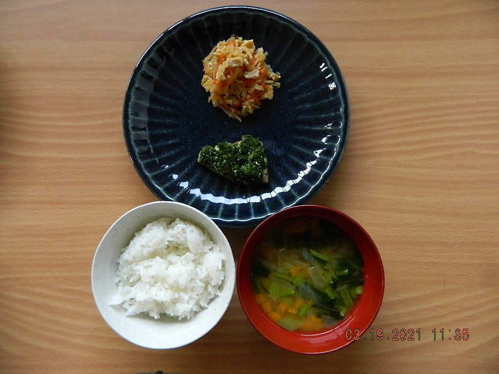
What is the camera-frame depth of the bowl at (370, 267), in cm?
32.2
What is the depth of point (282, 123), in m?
0.345
